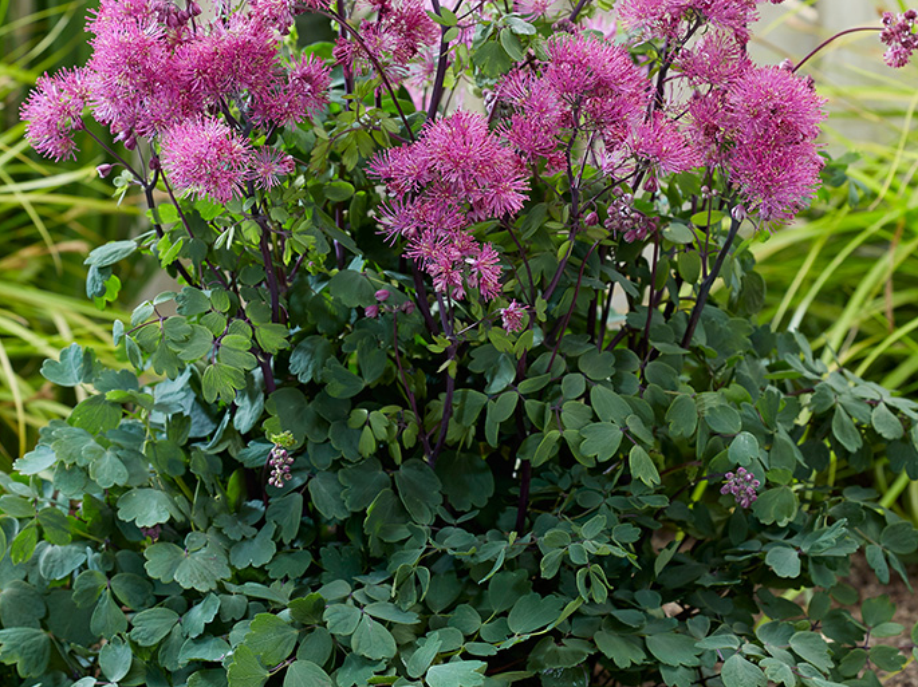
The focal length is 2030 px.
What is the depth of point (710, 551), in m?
1.126
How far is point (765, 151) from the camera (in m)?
0.985
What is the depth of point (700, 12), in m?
1.008
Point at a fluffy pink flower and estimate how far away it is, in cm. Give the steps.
Position in the image: (450, 200)
Opposite edges: (449, 115), (453, 295)
Apparent size = sqrt((453 - 449)^2 + (295 - 115)^2) = 180 px
True size ≈ 8.5 cm
Depth = focal length * true size / apparent size = 2030 * 8.5 / 180 = 95.9 cm
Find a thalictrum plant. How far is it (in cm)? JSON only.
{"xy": [434, 338], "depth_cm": 103.3}
